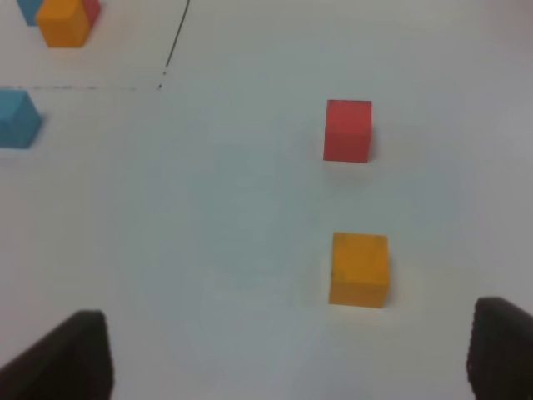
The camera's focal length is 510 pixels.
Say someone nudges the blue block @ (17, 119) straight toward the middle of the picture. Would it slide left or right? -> right
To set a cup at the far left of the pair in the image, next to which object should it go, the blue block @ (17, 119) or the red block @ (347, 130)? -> the blue block
